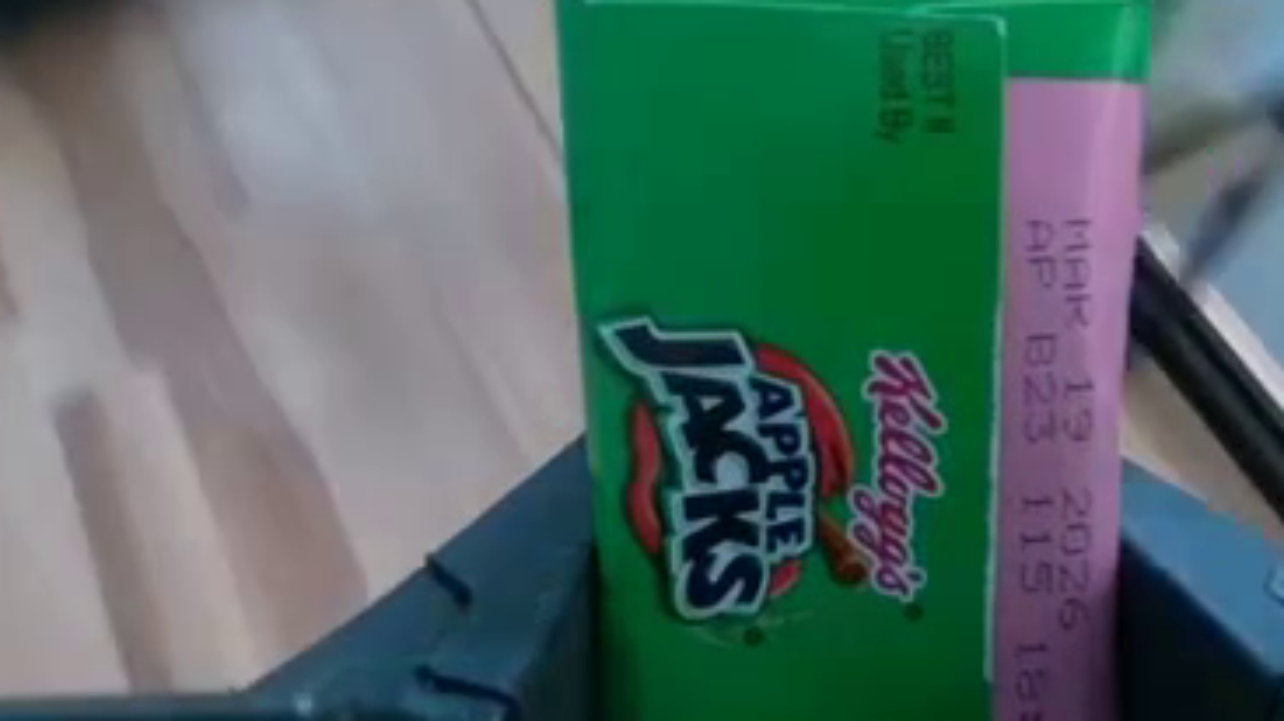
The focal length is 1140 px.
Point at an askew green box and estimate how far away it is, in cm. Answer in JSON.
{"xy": [855, 117], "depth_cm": 7.0}
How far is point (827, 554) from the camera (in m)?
0.073
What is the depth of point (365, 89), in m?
0.531
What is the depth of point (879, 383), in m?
0.072
